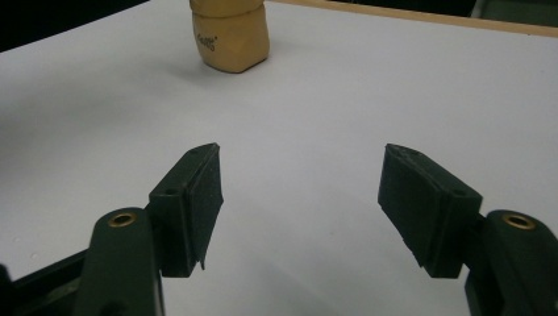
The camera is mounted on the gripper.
Input: Of the spot at pixel x=205, y=277 and the spot at pixel x=448, y=182, which one is farther from the camera?
Output: the spot at pixel x=205, y=277
Input: If I drew a straight line from the spot at pixel x=203, y=28 to the spot at pixel x=311, y=194, how long would it be? Report lengths in meters. Round it.
Output: 0.20 meters
Input: Estimate how far from the lens the spot at pixel x=428, y=196 is. Report lengths in meters. Round it.
Output: 0.08 meters
Input: Farther one, the spot at pixel x=108, y=263 or the spot at pixel x=325, y=21?
Output: the spot at pixel x=325, y=21
Input: Of the spot at pixel x=203, y=28 and the spot at pixel x=311, y=194, which sits deeper in the scene?
Output: the spot at pixel x=203, y=28
Input: Say how far the spot at pixel x=108, y=263 is from the spot at pixel x=205, y=277. Report lengths in meters. Round it.
Output: 0.10 meters
